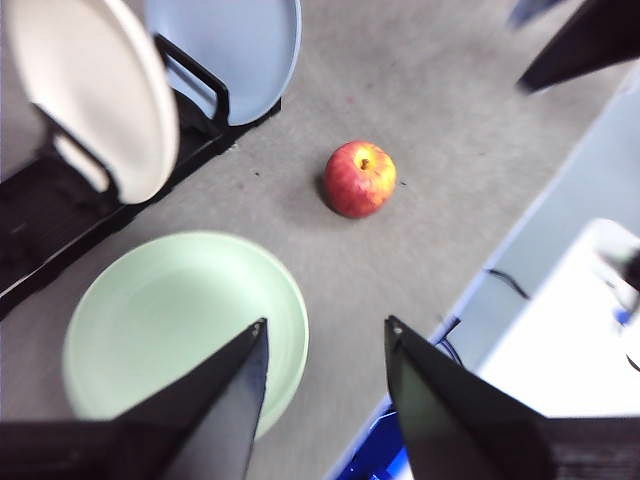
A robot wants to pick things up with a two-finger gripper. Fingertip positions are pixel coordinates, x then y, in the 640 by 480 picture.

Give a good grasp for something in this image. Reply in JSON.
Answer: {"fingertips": [[315, 170], [399, 195]]}

